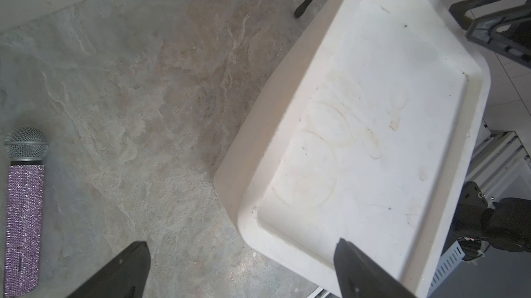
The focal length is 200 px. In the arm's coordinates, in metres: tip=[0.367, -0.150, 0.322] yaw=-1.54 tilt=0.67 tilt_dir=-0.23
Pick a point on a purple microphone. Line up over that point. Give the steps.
Purple microphone: pixel (25, 141)
Going straight down, the gripper lands at: (229, 223)
Offset right in the image ≈ -0.284 m
Offset up in the image ≈ 0.079 m
Image right, in the arm's axes = (cos(yaw), sin(yaw)) = (cos(-1.54), sin(-1.54)) = (0.031, -1.000)
Image up, in the arm's axes = (-sin(yaw), cos(yaw)) = (1.000, 0.031)
Move = offset right × image right + offset up × image up = -0.284 × (0.031, -1.000) + 0.079 × (1.000, 0.031) = (0.070, 0.286) m
Goal = tip + move = (0.367, -0.150) + (0.070, 0.286) = (0.437, 0.136) m
Distance to move = √(0.070² + 0.286²) = 0.294 m
Lined up already (within 0.02 m)? 0.294 ≥ 0.02, so no
